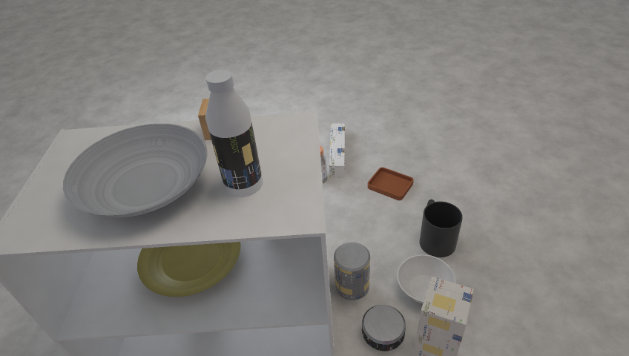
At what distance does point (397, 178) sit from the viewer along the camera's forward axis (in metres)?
1.226

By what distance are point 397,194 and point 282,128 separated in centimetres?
54.9

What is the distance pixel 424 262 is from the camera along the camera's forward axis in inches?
38.84

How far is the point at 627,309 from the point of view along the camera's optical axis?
35.41 inches

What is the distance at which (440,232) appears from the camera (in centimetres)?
96.9

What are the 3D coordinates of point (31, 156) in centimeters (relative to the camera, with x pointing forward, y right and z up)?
(141.7, -89.3, 6.9)

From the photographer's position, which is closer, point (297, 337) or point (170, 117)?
point (297, 337)

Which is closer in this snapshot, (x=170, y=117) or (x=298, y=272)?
(x=298, y=272)

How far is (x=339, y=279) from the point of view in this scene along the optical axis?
922 millimetres

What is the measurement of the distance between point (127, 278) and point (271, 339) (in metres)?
0.304

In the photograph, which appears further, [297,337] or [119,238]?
[297,337]

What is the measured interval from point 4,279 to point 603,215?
3.982 feet

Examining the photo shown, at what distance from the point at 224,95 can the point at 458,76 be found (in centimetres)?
128.2

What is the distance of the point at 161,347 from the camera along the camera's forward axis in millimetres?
898

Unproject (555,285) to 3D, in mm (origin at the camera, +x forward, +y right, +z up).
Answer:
(950, 510, -229)

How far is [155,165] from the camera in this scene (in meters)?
0.661

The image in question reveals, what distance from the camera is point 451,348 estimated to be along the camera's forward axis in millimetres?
739
